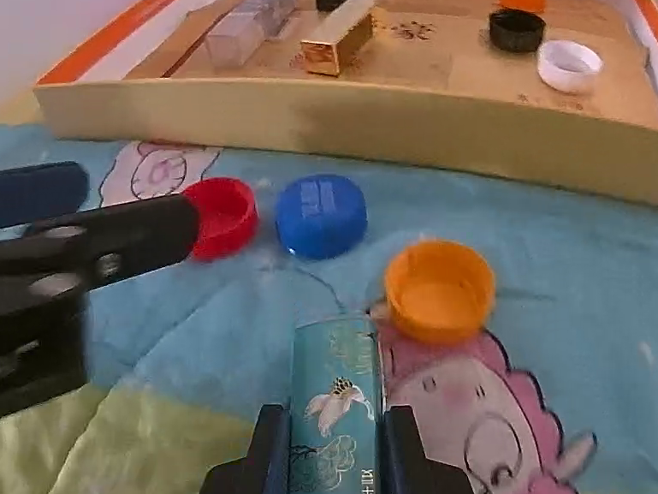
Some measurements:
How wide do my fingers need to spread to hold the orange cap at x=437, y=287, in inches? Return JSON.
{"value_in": 1.2}

